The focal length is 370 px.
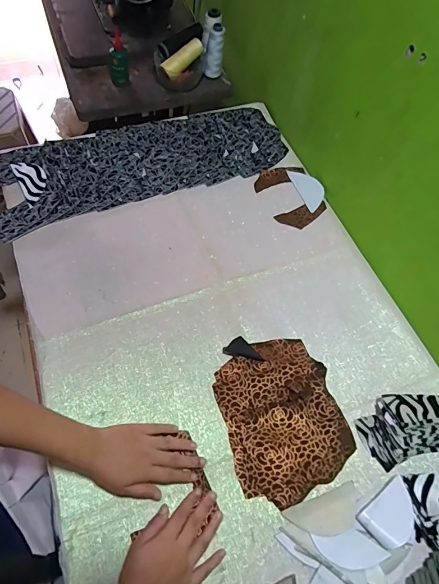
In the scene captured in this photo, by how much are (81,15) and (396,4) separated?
84.6 centimetres

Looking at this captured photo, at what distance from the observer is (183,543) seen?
1.465 ft

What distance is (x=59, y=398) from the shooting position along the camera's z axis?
0.525 m

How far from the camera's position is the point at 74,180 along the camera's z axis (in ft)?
2.314

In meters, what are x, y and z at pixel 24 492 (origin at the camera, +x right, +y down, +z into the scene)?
(-0.262, 0.269, 0.479)

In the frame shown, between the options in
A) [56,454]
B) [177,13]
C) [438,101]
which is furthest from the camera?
[177,13]

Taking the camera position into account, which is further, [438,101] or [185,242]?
[185,242]

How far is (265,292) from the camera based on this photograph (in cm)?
66.0

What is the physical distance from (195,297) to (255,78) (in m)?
0.617

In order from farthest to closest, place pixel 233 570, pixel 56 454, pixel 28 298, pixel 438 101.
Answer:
pixel 28 298, pixel 438 101, pixel 233 570, pixel 56 454

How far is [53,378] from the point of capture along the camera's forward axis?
1.768ft

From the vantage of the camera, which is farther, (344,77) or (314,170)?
(314,170)

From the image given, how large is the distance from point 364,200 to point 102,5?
2.963ft

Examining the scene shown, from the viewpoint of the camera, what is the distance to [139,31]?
3.131 ft

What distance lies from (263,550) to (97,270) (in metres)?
0.477

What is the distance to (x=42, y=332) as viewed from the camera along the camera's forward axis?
56.7 centimetres

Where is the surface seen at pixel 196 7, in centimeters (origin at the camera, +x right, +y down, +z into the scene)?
(-7.0, -84.3, 107.9)

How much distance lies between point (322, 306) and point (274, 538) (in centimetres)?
35.4

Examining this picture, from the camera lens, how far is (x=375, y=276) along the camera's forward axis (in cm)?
71.2

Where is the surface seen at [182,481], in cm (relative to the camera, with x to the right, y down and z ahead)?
(-5.0, 24.9, 49.3)

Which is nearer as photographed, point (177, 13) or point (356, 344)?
point (356, 344)

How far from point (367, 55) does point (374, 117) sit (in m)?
0.094

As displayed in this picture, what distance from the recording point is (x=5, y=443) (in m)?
0.375
